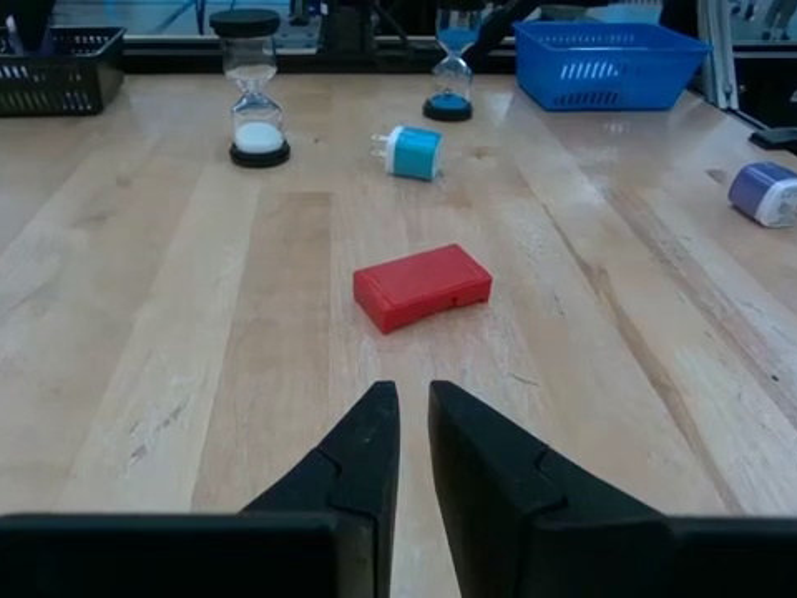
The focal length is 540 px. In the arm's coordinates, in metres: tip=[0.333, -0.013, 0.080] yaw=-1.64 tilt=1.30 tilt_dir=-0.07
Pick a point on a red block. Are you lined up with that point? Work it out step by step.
Red block: at (422, 288)
Spot straight below the gripper: below the image
Offset right in the image ≈ 0.021 m
Offset up in the image ≈ 0.136 m
Image right, in the arm's axes = (cos(yaw), sin(yaw)) = (cos(-1.64), sin(-1.64)) = (-0.069, -0.998)
Image up, in the arm's axes = (-sin(yaw), cos(yaw)) = (0.998, -0.069)
Move = offset right × image right + offset up × image up = 0.021 × (-0.069, -0.998) + 0.136 × (0.998, -0.069) = (0.134, -0.030) m
Goal = tip + move = (0.333, -0.013) + (0.134, -0.030) = (0.467, -0.043) m
Length of the move = √(0.134² + (-0.030)²) = 0.137 m
Lined up (within 0.02 m)? 0.137 ≥ 0.02, so no
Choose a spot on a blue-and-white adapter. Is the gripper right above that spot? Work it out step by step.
Blue-and-white adapter: at (409, 153)
Spot straight below the gripper: below the image
Offset right in the image ≈ 0.024 m
Offset up in the image ≈ 0.283 m
Image right, in the arm's axes = (cos(yaw), sin(yaw)) = (cos(-1.64), sin(-1.64)) = (-0.069, -0.998)
Image up, in the arm's axes = (-sin(yaw), cos(yaw)) = (0.998, -0.069)
Move = offset right × image right + offset up × image up = 0.024 × (-0.069, -0.998) + 0.283 × (0.998, -0.069) = (0.281, -0.043) m
Goal = tip + move = (0.333, -0.013) + (0.281, -0.043) = (0.614, -0.056) m
Length of the move = √(0.281² + (-0.043)²) = 0.284 m
Lined up (within 0.02 m)? 0.284 ≥ 0.02, so no
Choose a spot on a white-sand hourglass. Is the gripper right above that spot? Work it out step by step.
White-sand hourglass: at (258, 90)
Spot straight below the gripper: below the image
Offset right in the image ≈ -0.083 m
Offset up in the image ≈ 0.323 m
Image right, in the arm's axes = (cos(yaw), sin(yaw)) = (cos(-1.64), sin(-1.64)) = (-0.069, -0.998)
Image up, in the arm's axes = (-sin(yaw), cos(yaw)) = (0.998, -0.069)
Move = offset right × image right + offset up × image up = -0.083 × (-0.069, -0.998) + 0.323 × (0.998, -0.069) = (0.328, 0.061) m
Goal = tip + move = (0.333, -0.013) + (0.328, 0.061) = (0.661, 0.048) m
Length of the move = √(0.328² + 0.061²) = 0.334 m
Lined up (within 0.02 m)? 0.334 ≥ 0.02, so no
